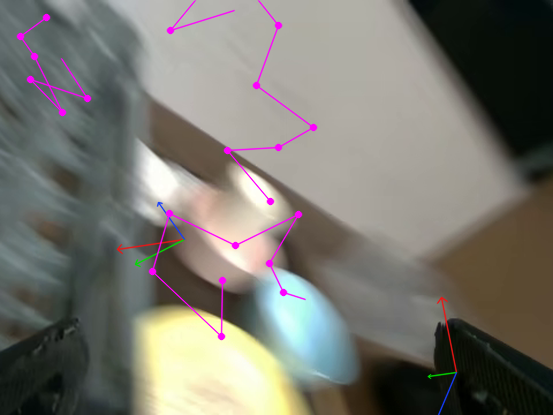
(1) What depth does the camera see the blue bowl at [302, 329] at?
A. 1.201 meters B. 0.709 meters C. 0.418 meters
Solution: C
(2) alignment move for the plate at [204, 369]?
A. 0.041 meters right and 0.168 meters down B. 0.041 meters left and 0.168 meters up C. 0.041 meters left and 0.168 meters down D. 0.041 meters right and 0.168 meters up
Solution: C
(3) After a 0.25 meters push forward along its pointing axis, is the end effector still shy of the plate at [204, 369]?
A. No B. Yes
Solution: A
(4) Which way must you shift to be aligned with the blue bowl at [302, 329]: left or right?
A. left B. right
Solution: B
